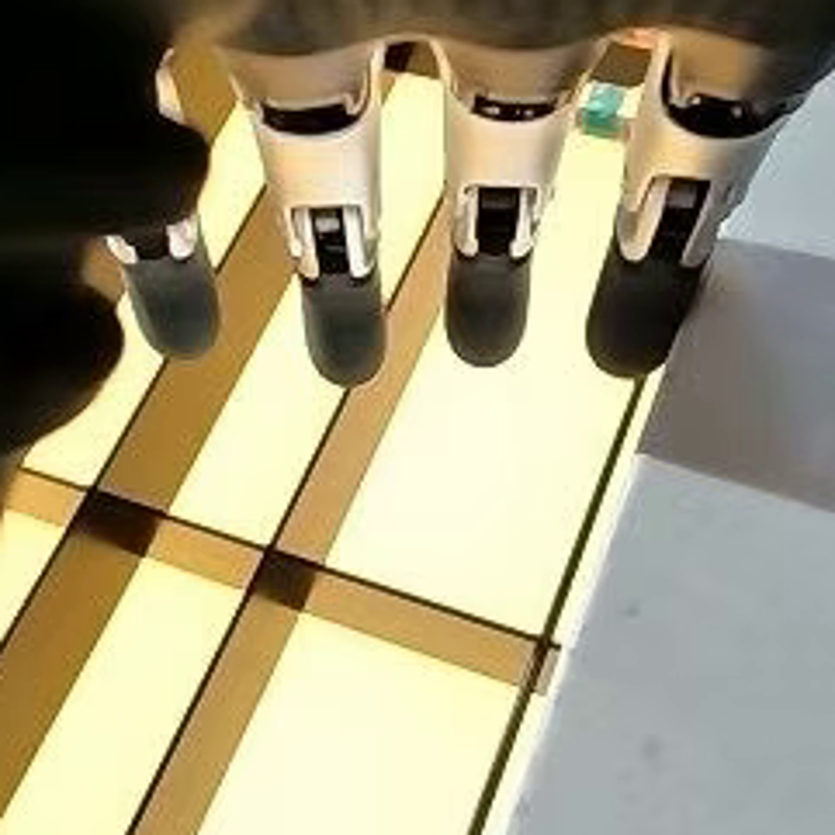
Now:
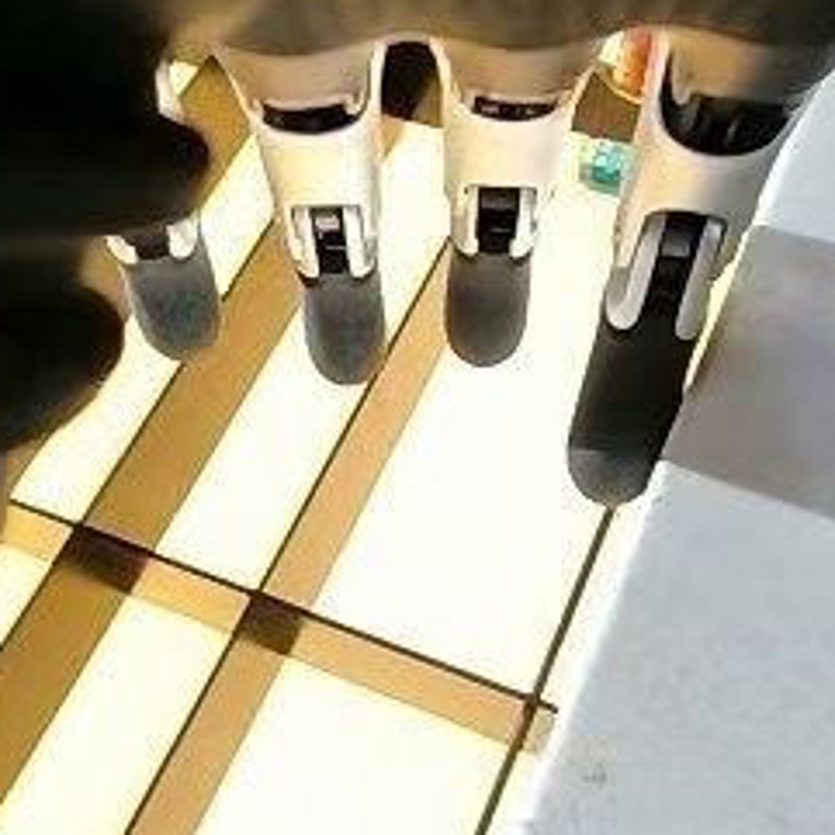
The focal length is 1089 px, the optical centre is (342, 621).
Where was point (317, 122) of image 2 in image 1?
on the gripper
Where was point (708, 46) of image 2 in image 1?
on the gripper
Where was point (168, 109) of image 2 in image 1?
on the gripper
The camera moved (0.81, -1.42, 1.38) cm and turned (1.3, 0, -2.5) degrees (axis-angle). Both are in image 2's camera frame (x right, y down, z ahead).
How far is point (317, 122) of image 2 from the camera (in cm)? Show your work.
Match in image 1: it moves with the camera, so can't triangulate
Estimated depth ~ 12.7 cm
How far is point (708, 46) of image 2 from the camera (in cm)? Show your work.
Match in image 1: it moves with the camera, so can't triangulate
Estimated depth ~ 9.1 cm
